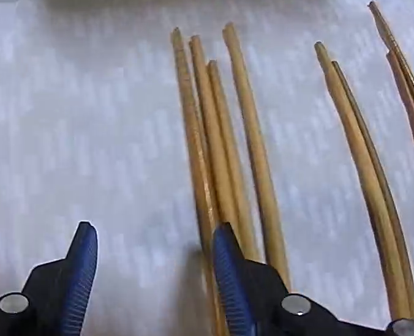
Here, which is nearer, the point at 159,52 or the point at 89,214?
the point at 89,214

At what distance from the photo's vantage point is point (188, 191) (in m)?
0.153

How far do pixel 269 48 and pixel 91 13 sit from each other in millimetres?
88

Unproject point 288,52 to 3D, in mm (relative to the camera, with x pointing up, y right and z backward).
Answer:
(57, 42, -179)

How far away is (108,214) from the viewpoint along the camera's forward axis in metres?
0.143

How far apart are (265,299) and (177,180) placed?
0.256 ft

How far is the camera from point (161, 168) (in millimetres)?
152

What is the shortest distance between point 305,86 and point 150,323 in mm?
128

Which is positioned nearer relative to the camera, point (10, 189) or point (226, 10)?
point (10, 189)

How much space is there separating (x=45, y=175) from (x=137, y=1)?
0.308 feet

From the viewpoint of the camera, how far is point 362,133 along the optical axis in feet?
0.581

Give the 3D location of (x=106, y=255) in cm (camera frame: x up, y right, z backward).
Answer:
(-3.4, -3.8, -14.0)

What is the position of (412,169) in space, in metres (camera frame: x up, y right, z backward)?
(-0.002, 0.112, -0.182)

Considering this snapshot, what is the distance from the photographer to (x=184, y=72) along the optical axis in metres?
0.163

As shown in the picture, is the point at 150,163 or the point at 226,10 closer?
the point at 150,163

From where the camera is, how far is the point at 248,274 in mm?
93

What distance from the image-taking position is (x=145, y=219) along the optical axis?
146 millimetres

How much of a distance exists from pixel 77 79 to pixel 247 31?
0.085 meters

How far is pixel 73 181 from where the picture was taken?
0.143 metres

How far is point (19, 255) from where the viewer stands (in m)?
0.132

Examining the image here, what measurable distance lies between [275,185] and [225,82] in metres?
0.051
